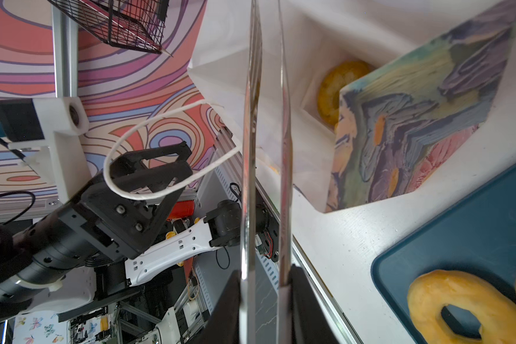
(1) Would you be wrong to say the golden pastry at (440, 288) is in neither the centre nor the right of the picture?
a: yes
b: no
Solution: a: yes
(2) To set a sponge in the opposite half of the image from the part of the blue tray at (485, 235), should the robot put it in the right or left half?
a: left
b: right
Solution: a: left
